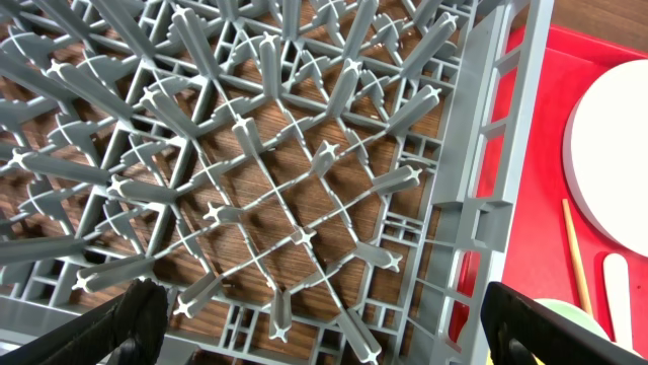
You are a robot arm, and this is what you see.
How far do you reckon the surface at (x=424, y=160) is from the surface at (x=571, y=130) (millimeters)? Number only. 146
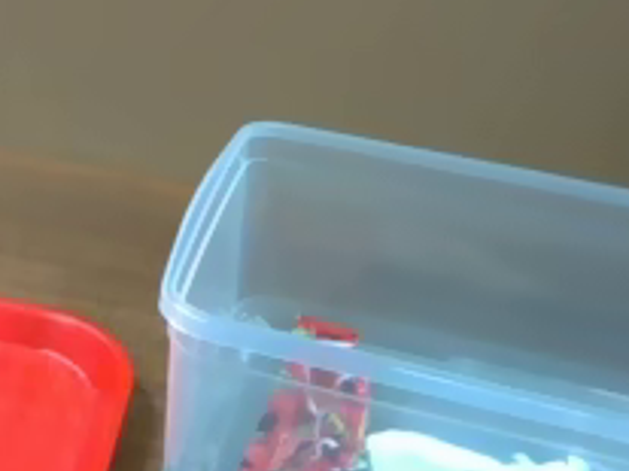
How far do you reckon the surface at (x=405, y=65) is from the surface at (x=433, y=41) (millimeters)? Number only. 21
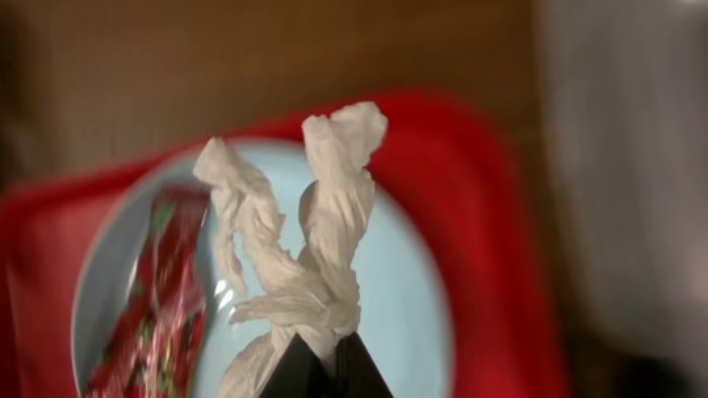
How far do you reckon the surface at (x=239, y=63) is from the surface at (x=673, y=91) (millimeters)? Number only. 204
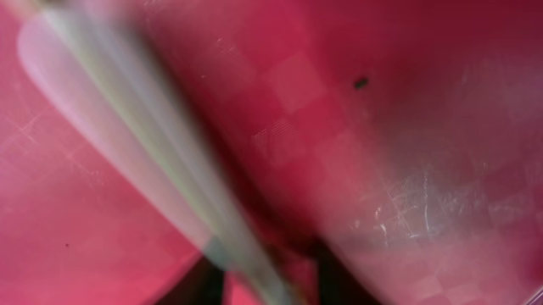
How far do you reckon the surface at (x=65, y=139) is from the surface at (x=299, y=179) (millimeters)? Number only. 66
